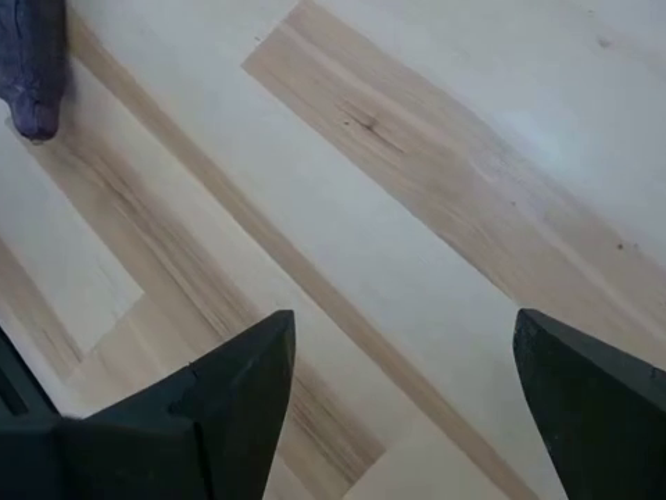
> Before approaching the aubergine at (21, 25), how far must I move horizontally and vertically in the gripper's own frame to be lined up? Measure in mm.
Left: 148 mm, up: 77 mm.
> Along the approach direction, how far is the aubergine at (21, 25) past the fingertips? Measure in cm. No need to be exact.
Around 10 cm.
